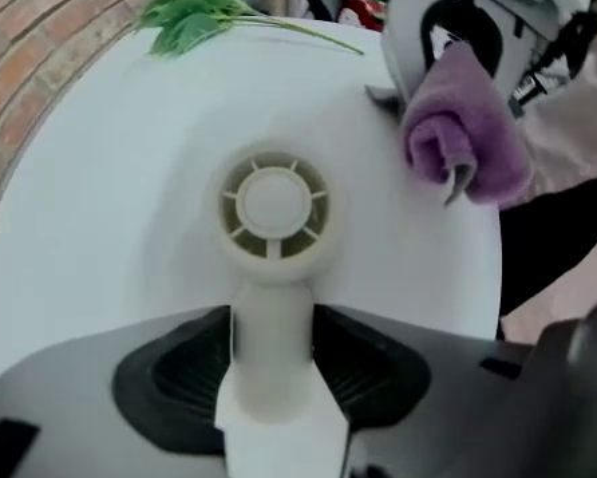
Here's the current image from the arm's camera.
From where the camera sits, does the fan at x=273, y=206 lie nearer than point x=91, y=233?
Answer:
yes
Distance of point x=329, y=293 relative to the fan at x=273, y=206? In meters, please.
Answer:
0.069 meters or so.
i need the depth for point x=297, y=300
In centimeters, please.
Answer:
That's 9.5 centimeters.
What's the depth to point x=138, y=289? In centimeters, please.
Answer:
It's roughly 11.5 centimeters from the lens.
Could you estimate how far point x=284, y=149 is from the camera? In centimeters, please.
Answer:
I'd estimate 9.2 centimeters.
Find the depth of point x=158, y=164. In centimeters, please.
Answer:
Depth: 13.5 centimeters.
